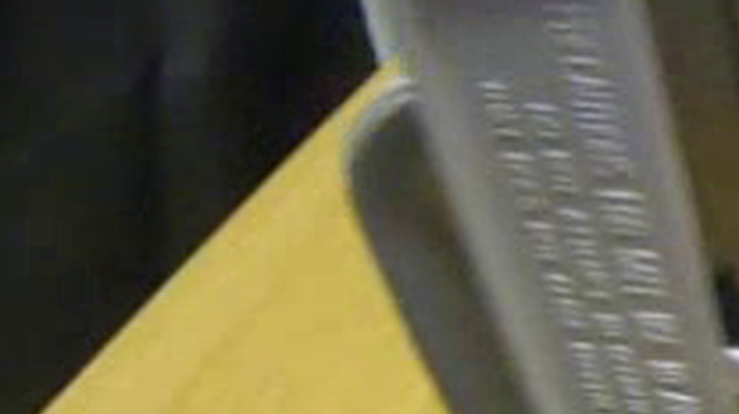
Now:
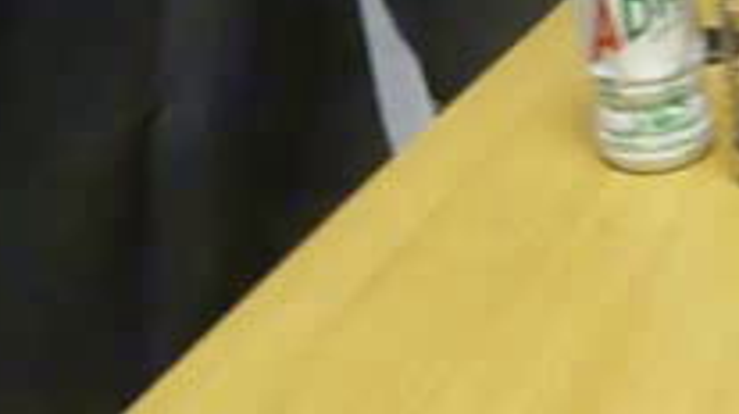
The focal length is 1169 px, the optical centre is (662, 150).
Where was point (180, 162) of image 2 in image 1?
[185, 105]
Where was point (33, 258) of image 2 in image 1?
[51, 206]
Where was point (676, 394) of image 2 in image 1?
hidden
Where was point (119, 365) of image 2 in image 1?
[139, 307]
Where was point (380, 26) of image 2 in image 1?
out of view
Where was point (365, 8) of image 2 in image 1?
out of view
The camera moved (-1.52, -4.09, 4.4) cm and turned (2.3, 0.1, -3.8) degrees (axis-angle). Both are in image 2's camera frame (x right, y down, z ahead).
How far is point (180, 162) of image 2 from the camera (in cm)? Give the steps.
Same point in image 1: (185, 105)
Lens distortion: too large to triangulate
Depth by eye: about 90.2 cm
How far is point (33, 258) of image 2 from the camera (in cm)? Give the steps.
Same point in image 1: (51, 206)
Lens distortion: too large to triangulate
Depth by eye: about 78.1 cm
